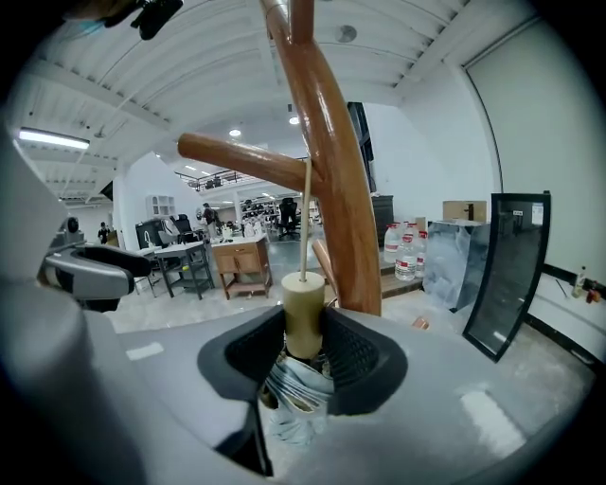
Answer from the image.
**How far away does the spot at (293, 289) sit from the point where this was shot?**
roughly 0.09 metres

**Looking at this photo, what's the depth of the cream handle at (303, 308)?**
roughly 0.09 metres

**The spot at (237, 238) closer than 3 metres to the lens? (yes/no)**
yes

**What's the depth to the spot at (417, 246)?**
roughly 1.36 metres

**What distance is there between the spot at (237, 238) and the cream handle at (303, 308)?**
roughly 1.88 metres

**How far would I have to move to get from the spot at (293, 289) to the spot at (190, 296) in a straight line?**
roughly 2.55 metres

**how far apart the spot at (301, 149) and the spot at (375, 211)**
roughly 5.29 metres

